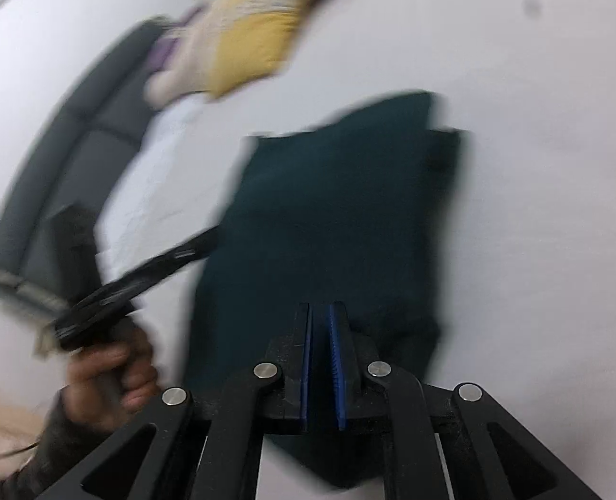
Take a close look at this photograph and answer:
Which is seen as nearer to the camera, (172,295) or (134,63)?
(172,295)

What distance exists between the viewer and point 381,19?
348mm

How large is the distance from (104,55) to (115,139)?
61.8cm

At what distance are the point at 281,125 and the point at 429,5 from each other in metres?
0.287

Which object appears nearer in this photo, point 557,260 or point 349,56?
point 557,260

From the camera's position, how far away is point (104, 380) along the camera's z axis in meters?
0.196

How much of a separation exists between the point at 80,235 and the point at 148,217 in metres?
0.646

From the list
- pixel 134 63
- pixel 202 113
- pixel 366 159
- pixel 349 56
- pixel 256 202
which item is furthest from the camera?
pixel 134 63

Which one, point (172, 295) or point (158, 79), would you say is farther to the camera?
point (158, 79)

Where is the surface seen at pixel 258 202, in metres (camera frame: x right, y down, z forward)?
(-0.042, -0.041, 0.251)

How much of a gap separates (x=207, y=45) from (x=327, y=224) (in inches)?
44.92

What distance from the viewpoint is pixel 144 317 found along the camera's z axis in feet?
1.648

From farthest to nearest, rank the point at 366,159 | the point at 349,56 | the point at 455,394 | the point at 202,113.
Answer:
1. the point at 202,113
2. the point at 349,56
3. the point at 366,159
4. the point at 455,394

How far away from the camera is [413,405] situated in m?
0.062

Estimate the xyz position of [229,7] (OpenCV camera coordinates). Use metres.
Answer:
(-0.223, -0.656, 0.584)

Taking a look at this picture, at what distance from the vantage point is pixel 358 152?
0.203 meters

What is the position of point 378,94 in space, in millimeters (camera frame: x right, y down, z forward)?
(73, -164, 276)

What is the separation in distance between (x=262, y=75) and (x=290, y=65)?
0.316ft

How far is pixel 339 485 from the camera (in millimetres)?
109

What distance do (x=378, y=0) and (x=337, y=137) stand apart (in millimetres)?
415

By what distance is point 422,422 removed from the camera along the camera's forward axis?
0.056 m

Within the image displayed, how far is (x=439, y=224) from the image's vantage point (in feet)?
0.586

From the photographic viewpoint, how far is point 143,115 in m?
1.334
